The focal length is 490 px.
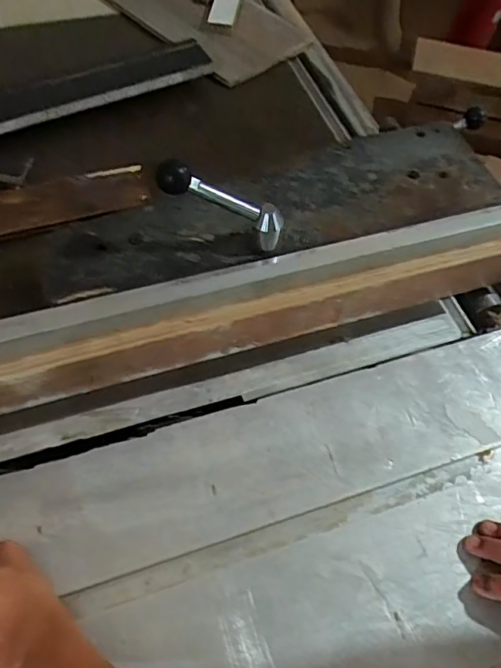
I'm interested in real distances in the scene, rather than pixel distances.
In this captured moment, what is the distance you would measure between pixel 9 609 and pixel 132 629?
0.09 m

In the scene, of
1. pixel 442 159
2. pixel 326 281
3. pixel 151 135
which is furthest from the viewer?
pixel 151 135

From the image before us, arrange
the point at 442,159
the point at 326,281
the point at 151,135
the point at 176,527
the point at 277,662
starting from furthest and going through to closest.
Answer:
the point at 151,135
the point at 442,159
the point at 326,281
the point at 176,527
the point at 277,662

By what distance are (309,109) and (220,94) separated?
5.30 inches

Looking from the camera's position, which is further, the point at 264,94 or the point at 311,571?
the point at 264,94

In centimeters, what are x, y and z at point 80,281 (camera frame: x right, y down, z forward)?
(-16.6, -5.2, 48.1)

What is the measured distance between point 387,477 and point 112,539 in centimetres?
24.4

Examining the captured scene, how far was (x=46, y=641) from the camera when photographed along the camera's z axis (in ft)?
1.07

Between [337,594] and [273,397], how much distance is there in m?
0.18

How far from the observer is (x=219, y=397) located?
0.48m

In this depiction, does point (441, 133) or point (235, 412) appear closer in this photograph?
point (235, 412)

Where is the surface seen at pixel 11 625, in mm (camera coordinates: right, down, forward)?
(-161, 196, 331)

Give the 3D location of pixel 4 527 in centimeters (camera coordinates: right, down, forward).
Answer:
(-20.5, 16.1, 40.9)

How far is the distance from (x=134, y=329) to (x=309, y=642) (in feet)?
0.94

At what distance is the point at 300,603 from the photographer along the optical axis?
0.39 metres

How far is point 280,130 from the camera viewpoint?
692 millimetres

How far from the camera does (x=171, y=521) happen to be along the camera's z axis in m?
0.42

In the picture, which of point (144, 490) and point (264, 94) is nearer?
point (144, 490)

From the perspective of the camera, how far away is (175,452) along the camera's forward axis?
1.472 feet

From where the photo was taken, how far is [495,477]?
0.45 meters

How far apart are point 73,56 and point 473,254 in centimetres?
86.5

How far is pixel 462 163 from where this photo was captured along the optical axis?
0.58 metres

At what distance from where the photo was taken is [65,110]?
0.69m
